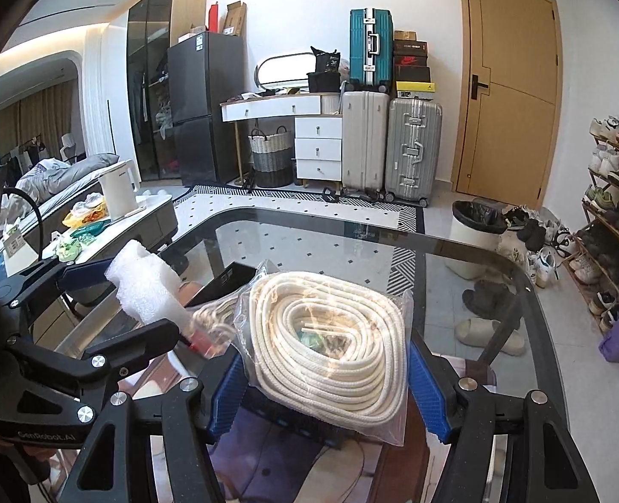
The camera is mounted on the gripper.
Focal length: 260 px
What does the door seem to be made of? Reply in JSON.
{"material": "wood"}

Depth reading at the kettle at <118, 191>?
86 centimeters

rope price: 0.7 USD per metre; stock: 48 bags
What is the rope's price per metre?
0.7 USD per metre

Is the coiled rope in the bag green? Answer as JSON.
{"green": false, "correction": "The coiled rope is cream-white."}

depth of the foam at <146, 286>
13 centimeters

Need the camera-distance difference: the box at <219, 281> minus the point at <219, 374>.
19 centimeters

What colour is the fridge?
The fridge is dark grey.

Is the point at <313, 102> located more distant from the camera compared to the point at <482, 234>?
yep

